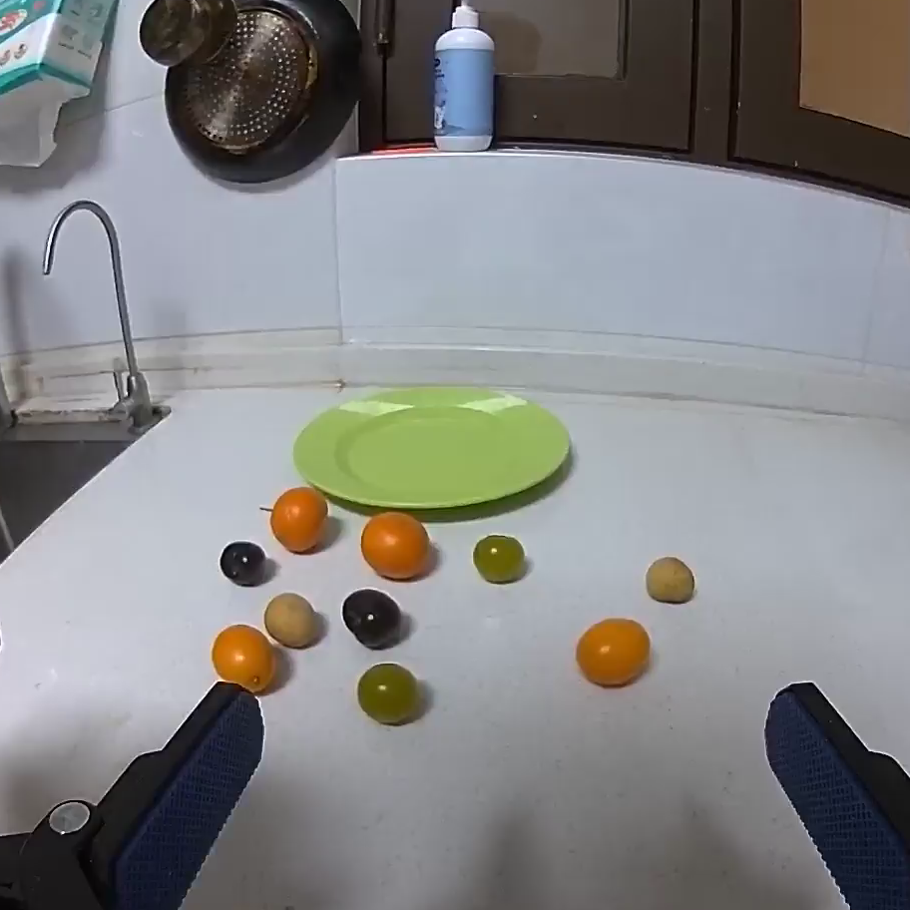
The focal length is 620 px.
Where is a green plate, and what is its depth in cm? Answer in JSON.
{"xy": [346, 457], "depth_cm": 47.4}
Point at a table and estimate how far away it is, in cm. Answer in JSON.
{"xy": [705, 816], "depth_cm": 22.1}
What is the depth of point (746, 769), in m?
0.24
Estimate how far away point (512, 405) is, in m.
0.55
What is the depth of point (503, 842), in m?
0.21
